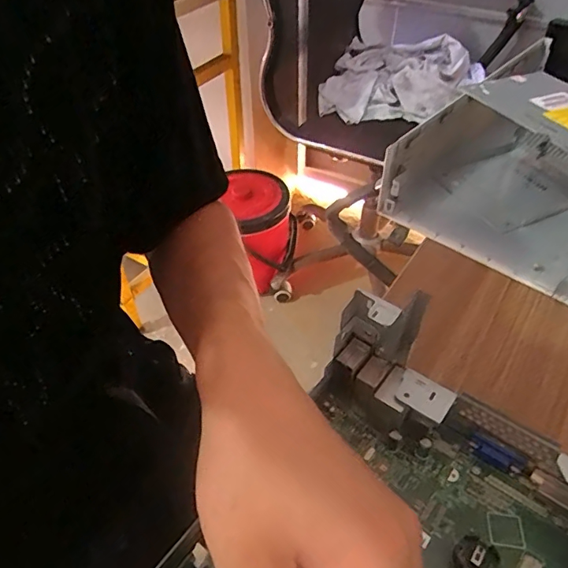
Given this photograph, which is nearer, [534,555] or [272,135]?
[534,555]

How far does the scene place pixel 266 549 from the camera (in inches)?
6.25

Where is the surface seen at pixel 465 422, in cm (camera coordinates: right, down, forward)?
(10.8, 8.3, 29.4)

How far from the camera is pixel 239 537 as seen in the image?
16.3 centimetres

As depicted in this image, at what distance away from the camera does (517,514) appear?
0.272 meters

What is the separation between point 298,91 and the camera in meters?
1.389

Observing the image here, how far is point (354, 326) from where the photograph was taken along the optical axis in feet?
0.992

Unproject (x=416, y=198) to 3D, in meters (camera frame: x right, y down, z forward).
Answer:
(0.125, -0.081, 0.471)

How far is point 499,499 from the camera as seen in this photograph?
278 millimetres

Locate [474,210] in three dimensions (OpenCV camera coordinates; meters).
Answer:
(0.177, -0.068, 0.466)

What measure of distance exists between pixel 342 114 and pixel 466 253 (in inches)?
25.47

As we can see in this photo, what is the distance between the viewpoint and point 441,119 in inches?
17.99

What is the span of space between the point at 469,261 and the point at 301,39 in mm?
1058

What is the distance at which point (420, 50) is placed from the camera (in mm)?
1058

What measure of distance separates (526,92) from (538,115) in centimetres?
4.3

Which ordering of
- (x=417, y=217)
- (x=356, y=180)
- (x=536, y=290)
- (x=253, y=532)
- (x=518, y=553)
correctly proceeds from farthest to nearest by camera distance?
(x=356, y=180) > (x=417, y=217) > (x=536, y=290) > (x=518, y=553) > (x=253, y=532)

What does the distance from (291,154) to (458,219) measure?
1.159 metres

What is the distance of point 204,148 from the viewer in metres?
0.334

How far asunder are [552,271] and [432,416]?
20.6 cm

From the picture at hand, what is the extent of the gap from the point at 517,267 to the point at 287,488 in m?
0.322

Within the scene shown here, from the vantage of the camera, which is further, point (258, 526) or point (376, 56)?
point (376, 56)

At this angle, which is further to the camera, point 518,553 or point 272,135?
point 272,135

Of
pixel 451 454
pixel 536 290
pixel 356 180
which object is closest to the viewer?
pixel 451 454
